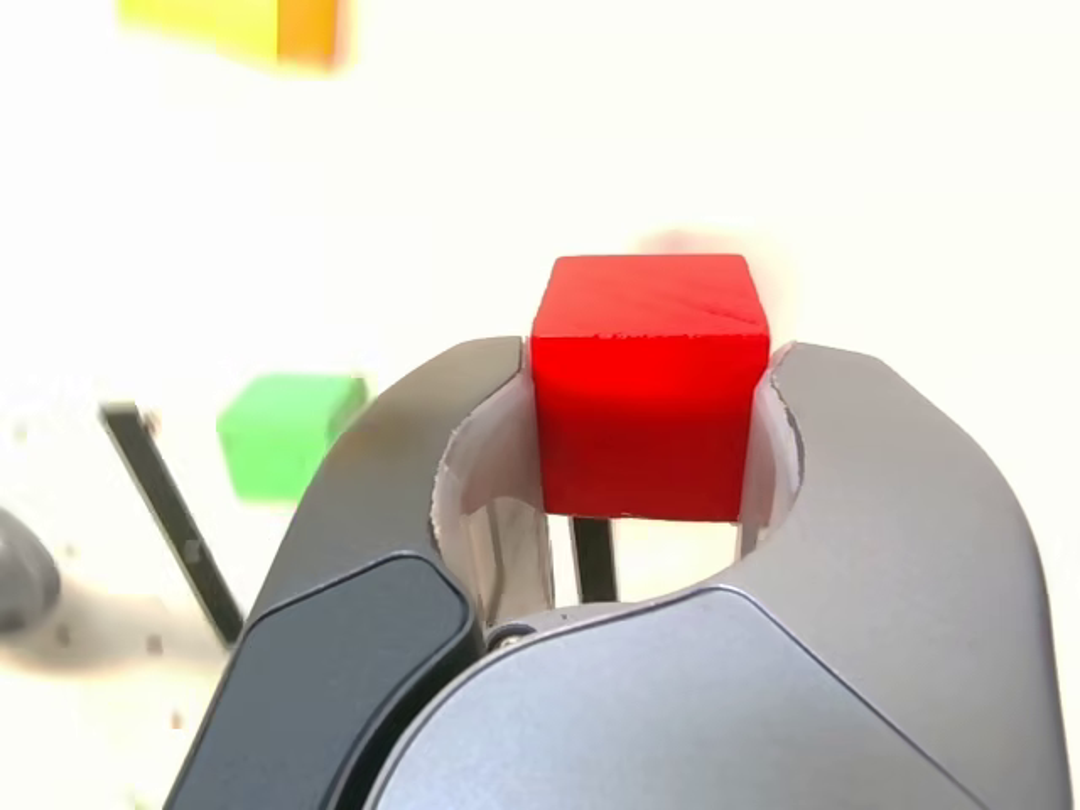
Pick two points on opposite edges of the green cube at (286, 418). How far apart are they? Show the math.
Actual size ≈ 4.9 cm
Edge pixels: (236, 491), (317, 375)
Size in the image = √((317 - 236)² + (491 - 375)²) = 141 px
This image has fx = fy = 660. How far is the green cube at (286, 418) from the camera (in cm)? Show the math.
Distance = focal length × actual size / size in the image = 660 × 4.9 / 141 = 22.9 cm
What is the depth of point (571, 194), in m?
0.203
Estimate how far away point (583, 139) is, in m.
0.193
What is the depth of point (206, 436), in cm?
26.9
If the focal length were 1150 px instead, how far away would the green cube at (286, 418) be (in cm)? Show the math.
Distance = focal length × actual size / size in the image = 1150 × 4.9 / 141 = 40.0 cm
